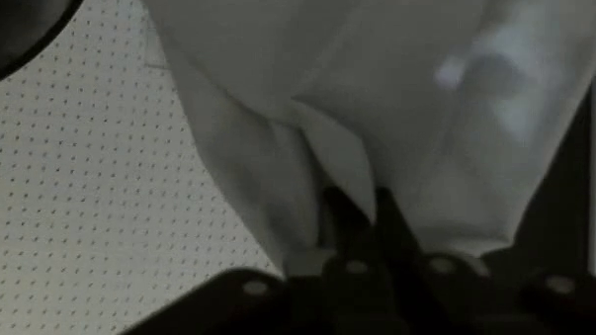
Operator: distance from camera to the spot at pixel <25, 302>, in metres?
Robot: about 1.28 m
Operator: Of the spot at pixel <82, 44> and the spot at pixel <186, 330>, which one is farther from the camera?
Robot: the spot at pixel <82, 44>
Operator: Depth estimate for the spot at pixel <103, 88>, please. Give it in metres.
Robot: about 1.35 m
